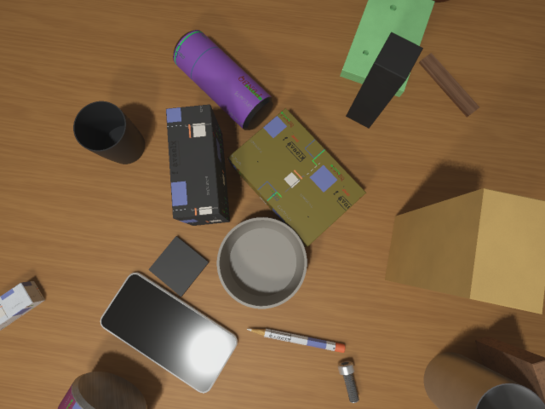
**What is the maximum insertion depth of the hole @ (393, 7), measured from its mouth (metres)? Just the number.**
0.008

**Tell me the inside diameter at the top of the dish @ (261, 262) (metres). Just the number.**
0.096

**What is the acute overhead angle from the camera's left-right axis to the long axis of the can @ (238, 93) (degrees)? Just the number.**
45

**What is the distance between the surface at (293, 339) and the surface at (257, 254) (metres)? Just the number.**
0.109

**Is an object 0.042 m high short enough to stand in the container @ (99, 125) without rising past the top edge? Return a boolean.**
true

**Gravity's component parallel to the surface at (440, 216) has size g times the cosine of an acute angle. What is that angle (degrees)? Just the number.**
0

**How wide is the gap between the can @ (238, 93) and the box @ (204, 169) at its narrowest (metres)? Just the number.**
0.019

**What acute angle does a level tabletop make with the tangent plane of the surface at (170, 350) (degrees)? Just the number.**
0

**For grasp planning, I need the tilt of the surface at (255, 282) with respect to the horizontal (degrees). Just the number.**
0

